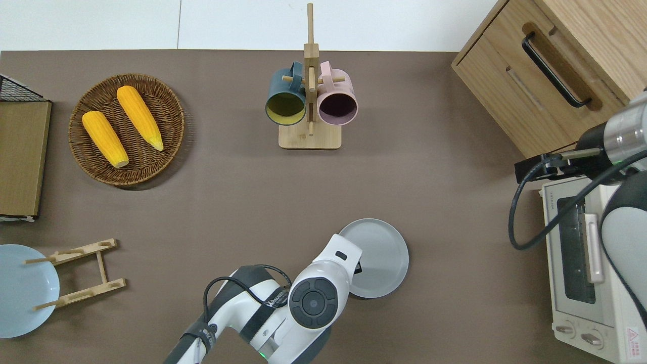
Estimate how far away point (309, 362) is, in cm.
52.8
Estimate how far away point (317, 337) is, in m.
0.52
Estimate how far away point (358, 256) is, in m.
0.64
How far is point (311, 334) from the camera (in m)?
0.49
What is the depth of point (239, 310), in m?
0.53
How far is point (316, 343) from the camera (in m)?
0.52
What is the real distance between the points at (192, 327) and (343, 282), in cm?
22.2
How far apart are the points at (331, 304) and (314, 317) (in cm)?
2.9
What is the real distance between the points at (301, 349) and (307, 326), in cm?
5.6
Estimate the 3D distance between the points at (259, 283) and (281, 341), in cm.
9.2
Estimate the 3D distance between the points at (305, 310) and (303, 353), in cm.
8.2
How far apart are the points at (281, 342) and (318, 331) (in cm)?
6.1
